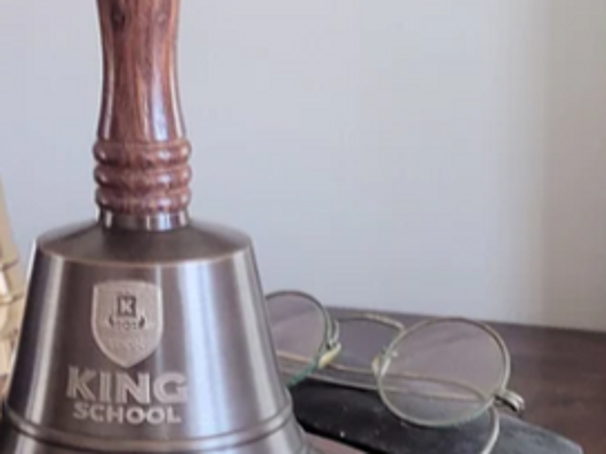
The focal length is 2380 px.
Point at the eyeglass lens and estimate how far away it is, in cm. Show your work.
Pixel: (444, 372)
Endpoints: (379, 388), (506, 354)
Apparent size = √((506 - 379)² + (388 - 354)²) = 131 px
Actual size ≈ 4.2 cm
Distance = focal length × actual size / apparent size = 2380 × 4.2 / 131 = 76.3 cm
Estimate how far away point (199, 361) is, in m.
0.633
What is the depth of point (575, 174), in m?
0.927
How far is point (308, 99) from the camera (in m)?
0.967
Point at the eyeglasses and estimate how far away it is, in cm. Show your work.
Pixel: (399, 366)
Endpoints: (268, 317), (522, 410)
Apparent size = √((522 - 268)² + (410 - 317)²) = 270 px
Actual size ≈ 8.8 cm
Distance = focal length × actual size / apparent size = 2380 × 8.8 / 270 = 77.6 cm
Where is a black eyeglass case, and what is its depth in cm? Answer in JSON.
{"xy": [448, 450], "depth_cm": 72.0}
